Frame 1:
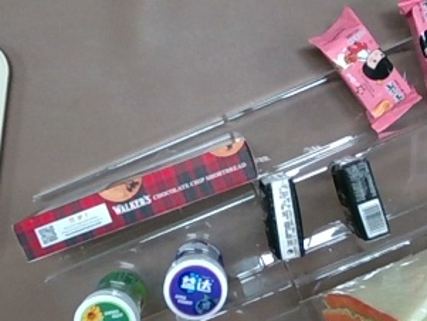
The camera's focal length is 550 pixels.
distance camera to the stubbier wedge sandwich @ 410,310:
392 millimeters.
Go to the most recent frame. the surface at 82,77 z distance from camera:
627 millimeters.
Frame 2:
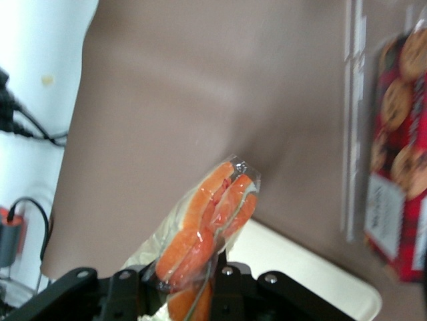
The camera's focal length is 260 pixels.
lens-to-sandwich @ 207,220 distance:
140 millimeters.
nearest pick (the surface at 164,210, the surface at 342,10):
The surface at 342,10.
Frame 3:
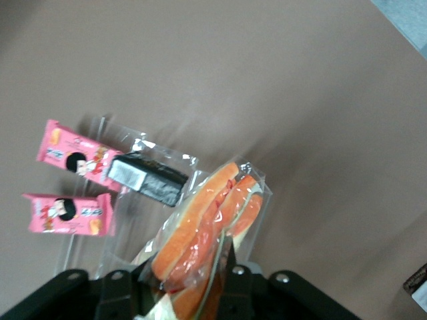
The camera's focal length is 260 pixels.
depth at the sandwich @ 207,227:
131 millimeters.
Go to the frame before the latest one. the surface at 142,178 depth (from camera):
403 millimeters.
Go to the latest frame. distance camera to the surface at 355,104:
370 millimeters.
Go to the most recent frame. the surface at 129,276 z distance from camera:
101 millimeters.
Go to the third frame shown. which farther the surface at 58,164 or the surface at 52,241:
The surface at 52,241.
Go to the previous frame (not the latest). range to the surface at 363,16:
305 millimeters.
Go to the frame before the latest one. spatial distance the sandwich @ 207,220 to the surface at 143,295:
59 millimeters.
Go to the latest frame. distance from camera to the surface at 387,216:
389 millimeters.
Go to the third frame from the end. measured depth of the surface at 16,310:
641 millimeters.
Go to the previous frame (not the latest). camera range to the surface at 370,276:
369 millimeters.
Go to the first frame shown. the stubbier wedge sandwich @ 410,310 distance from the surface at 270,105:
301 millimeters.
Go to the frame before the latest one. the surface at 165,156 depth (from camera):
388 millimeters.
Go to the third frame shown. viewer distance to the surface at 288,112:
375 millimeters.
